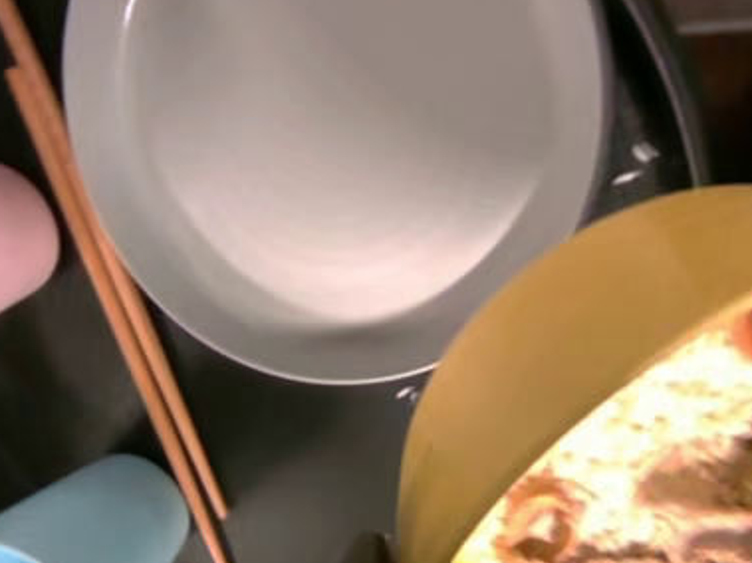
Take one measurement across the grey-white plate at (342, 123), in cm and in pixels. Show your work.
True size: about 18.4 cm
Edge pixels: (86, 178), (592, 178)
Size in pixels = 592 - 86 = 506 px
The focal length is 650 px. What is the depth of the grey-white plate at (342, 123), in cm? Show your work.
Distance = focal length * true size / size in pixels = 650 * 18.4 / 506 = 23.6 cm
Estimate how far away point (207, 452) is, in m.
0.296
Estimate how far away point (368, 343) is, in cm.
25.5
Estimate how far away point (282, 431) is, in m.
0.281
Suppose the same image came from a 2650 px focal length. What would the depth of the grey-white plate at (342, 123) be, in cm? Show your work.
Distance = focal length * true size / size in pixels = 2650 * 18.4 / 506 = 96.4 cm
